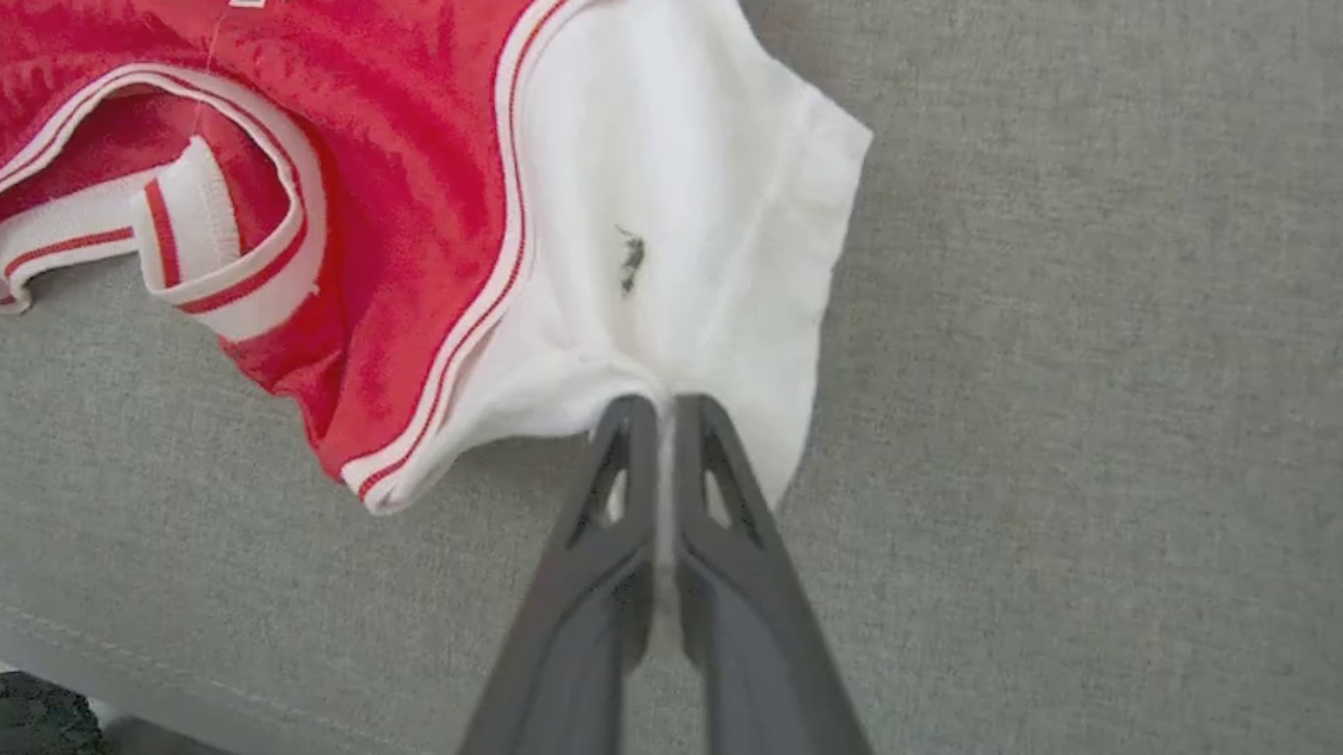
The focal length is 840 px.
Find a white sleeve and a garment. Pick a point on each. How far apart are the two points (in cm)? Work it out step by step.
White sleeve: pixel (691, 157), depth ≈ 13.9 cm
Garment: pixel (259, 9), depth ≈ 22.8 cm
Difference across the image ≈ 12.8 cm
Depth difference = 22.8 - 13.9 = 8.9 cm
Total distance = √(difference across the image² + depth difference²) = √(12.8² + 8.9²) = 15.6 cm
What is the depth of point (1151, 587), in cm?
17.3
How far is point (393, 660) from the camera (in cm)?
20.3
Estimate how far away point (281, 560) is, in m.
0.21
